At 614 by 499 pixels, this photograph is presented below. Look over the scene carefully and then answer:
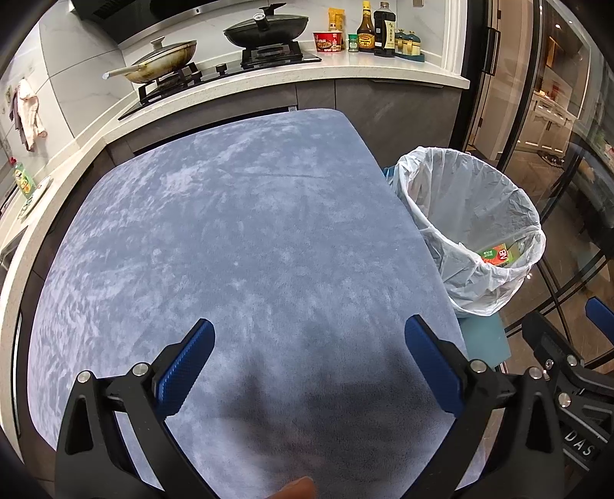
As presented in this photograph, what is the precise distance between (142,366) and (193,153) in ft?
1.45

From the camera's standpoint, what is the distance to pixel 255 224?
265mm

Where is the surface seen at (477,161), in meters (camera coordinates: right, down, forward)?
(0.295, -0.153, 0.311)

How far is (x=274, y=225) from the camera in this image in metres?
0.26

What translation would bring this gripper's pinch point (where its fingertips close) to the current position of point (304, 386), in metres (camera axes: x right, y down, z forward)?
(-0.003, 0.072, 0.031)

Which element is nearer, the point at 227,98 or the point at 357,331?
the point at 357,331

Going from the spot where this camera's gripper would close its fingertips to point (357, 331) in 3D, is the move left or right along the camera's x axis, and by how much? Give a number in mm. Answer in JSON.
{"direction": "right", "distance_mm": 42}

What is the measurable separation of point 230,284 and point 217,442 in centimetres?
15.1

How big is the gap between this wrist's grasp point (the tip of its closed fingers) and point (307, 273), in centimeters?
9.2

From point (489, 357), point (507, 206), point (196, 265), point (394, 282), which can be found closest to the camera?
point (394, 282)

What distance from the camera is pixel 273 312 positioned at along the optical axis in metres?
0.20

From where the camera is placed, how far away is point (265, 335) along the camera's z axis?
18.9cm

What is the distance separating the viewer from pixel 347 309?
0.645 feet

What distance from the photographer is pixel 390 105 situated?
662 millimetres

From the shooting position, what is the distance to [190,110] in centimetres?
56.9

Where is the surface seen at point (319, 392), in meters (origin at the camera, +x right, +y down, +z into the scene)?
(0.009, 0.109, 0.158)

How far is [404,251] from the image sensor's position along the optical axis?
22.5 centimetres

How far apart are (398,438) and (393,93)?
0.86 metres

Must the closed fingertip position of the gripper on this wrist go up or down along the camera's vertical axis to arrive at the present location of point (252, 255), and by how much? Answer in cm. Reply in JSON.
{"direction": "up", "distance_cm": 2.9}

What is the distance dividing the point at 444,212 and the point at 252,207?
1.205 feet

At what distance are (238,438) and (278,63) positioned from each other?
34.18 inches

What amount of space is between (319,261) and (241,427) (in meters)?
0.17

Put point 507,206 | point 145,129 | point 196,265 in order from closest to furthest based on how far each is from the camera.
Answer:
point 196,265 < point 507,206 < point 145,129

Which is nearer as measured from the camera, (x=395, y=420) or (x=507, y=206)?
(x=395, y=420)

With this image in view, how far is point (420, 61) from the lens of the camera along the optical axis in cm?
68.4

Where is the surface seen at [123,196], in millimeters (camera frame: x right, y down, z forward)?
(-368, -106, 358)

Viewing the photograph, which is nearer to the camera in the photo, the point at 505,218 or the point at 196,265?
the point at 196,265
